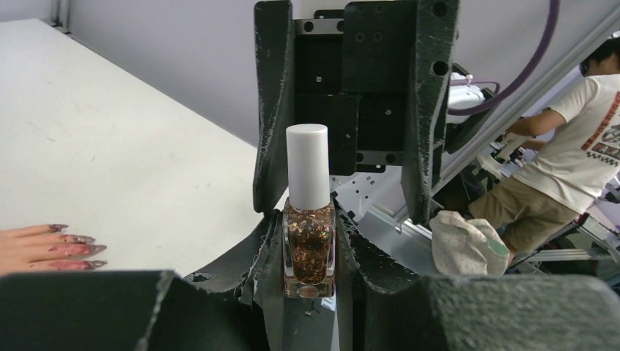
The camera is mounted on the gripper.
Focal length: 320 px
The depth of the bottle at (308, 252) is 4.9in.
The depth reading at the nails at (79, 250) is 15.8in.
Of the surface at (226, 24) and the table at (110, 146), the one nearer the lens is the table at (110, 146).
